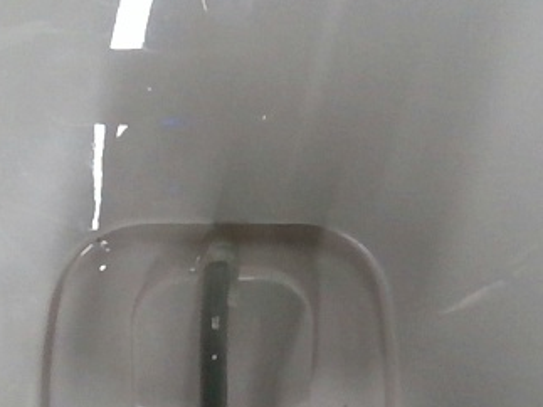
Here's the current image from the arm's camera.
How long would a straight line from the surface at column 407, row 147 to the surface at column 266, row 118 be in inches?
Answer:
1.6
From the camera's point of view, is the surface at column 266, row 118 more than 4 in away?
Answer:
Yep
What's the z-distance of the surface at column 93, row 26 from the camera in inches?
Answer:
6.8
